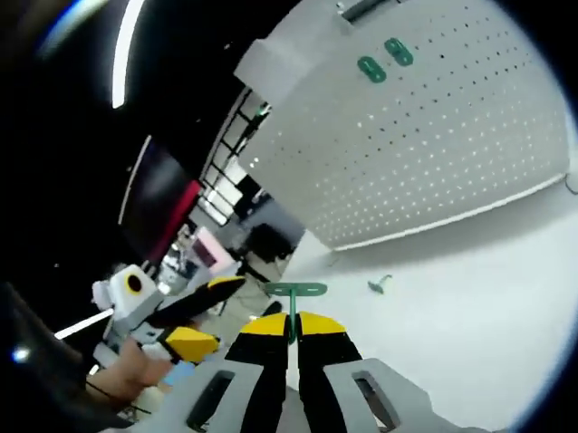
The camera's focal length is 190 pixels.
Query: What's the camera depth reading for the plate seen at x=434, y=135? No need to be exact.
Result: 21 cm
Query: Find the depth of the spot at x=340, y=90. No need to be exact.
Result: 23 cm
Query: Which is nearer to the camera, would you say: the spot at x=164, y=157 or the spot at x=449, y=175?
Result: the spot at x=449, y=175
Query: Which is nearest the camera out of the spot at x=297, y=276 and the spot at x=264, y=333?
Result: the spot at x=264, y=333
Query: Depth ordering question: the spot at x=408, y=276 in front of the spot at x=347, y=206 relative to the camera?
Result: yes
Query: Taking depth into account, what's the distance between the plate seen at x=434, y=135 and the spot at x=449, y=175? No need to be exact.
Result: 8 cm
